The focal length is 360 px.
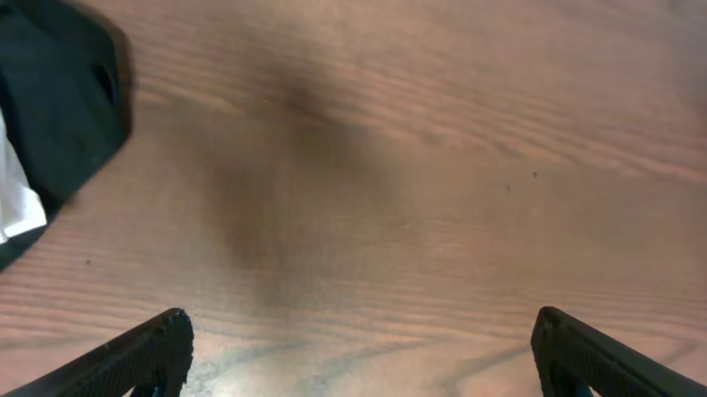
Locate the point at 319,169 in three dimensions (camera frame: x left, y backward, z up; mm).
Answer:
(32, -312, 26)

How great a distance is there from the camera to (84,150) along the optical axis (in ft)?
0.81

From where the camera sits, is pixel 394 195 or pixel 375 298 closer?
pixel 375 298

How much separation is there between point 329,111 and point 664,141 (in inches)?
16.08

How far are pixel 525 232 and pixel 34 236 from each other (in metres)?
0.40

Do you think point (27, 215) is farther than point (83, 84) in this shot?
No

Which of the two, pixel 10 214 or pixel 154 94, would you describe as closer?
pixel 10 214

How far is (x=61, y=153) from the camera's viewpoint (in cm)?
23.9

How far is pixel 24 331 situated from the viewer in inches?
9.27

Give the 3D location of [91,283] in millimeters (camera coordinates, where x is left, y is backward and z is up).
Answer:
(187, -251, -60)

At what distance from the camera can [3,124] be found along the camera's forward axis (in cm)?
22.1

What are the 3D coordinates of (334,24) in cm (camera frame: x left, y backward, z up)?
(2.2, -34.7, 17.0)

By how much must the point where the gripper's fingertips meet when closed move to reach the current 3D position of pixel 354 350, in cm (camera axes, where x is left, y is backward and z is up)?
(0.1, -19.1, -8.7)

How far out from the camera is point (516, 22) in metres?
0.41

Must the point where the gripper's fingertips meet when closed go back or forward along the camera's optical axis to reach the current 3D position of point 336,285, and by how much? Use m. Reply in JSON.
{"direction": "forward", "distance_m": 0.199}

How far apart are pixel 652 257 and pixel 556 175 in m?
0.14

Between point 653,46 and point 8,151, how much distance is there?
2.191ft

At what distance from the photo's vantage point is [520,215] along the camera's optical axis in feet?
1.16

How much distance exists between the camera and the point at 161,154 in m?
0.28

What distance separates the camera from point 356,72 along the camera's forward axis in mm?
342

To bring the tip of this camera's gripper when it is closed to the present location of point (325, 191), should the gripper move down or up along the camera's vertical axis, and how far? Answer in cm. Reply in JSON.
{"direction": "up", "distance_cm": 4.1}

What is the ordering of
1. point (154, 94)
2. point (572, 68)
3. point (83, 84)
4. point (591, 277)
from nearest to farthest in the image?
point (83, 84)
point (154, 94)
point (591, 277)
point (572, 68)

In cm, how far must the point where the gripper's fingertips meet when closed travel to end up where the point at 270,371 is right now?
20.7

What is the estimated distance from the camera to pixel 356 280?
0.30 metres

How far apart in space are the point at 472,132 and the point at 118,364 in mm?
348

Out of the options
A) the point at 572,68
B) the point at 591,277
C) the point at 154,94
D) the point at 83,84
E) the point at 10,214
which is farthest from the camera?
the point at 572,68

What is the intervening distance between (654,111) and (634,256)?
0.626ft
